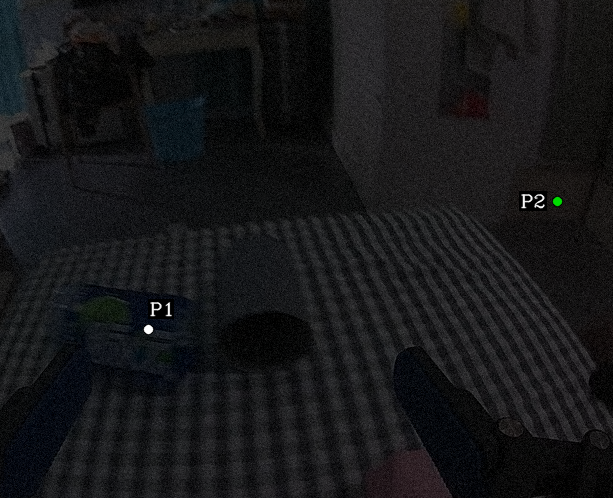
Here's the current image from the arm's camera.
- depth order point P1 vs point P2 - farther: point P2
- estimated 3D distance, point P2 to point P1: 71.7 inches
